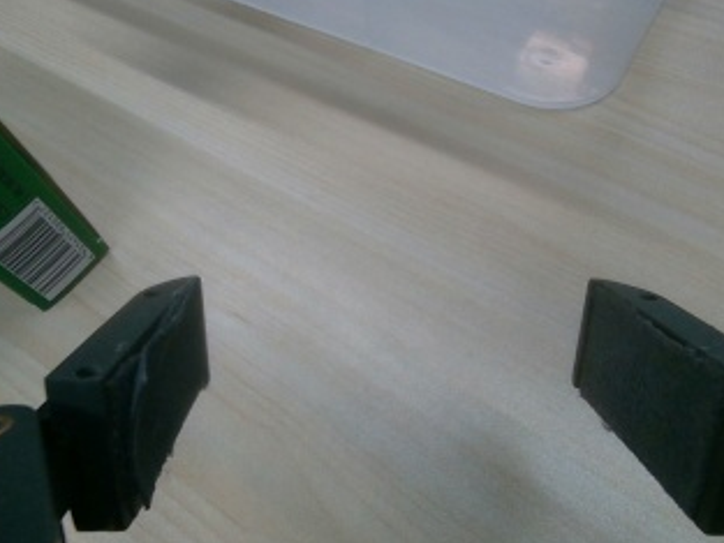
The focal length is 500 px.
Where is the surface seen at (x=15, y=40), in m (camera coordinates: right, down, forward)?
(-0.159, -0.106, 0.223)

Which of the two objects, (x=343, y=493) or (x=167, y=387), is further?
(x=343, y=493)

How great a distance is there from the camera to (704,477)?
7.0 centimetres

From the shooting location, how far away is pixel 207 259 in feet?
0.530

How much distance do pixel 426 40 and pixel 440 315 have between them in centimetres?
12.5

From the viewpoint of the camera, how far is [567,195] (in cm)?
16.9

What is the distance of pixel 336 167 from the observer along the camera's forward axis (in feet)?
0.586

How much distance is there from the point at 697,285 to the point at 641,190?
1.42 inches

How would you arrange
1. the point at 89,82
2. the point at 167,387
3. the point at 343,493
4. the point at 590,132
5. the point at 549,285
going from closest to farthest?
the point at 167,387 → the point at 343,493 → the point at 549,285 → the point at 590,132 → the point at 89,82

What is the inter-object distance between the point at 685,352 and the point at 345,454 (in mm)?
85

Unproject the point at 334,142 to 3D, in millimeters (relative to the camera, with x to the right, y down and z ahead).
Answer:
(-10, -48, 184)

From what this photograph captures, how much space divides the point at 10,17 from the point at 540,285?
0.873ft

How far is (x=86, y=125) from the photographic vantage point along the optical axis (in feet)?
0.636

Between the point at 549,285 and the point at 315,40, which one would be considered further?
the point at 315,40

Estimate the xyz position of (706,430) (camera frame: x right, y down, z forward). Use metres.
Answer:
(0.047, 0.022, 0.069)

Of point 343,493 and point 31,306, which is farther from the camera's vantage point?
point 31,306

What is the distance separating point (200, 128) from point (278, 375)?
0.105 m

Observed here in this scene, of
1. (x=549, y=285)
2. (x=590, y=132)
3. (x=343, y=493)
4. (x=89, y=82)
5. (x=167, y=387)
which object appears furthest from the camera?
(x=89, y=82)

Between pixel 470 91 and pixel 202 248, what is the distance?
0.117m

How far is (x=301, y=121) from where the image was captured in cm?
19.0

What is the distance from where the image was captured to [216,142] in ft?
0.612

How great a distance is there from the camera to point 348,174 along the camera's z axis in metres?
0.177

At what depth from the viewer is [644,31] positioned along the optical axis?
0.207 meters
